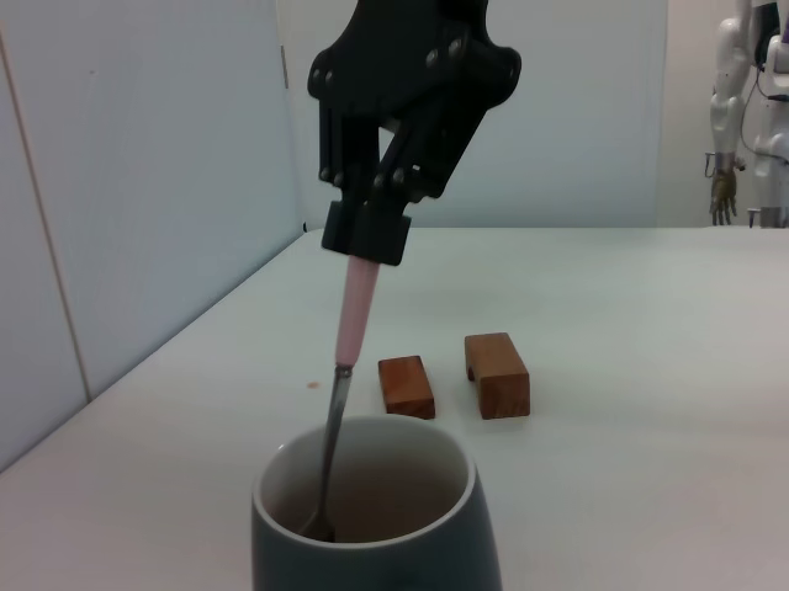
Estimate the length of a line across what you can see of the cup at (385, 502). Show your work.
Physical size ≈ 7.6 cm
Edges: (253, 502), (485, 502)
Size in the image = 485 − 253 = 232 px
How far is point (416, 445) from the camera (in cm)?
28.0
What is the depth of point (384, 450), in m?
0.284
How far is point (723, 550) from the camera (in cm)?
33.1
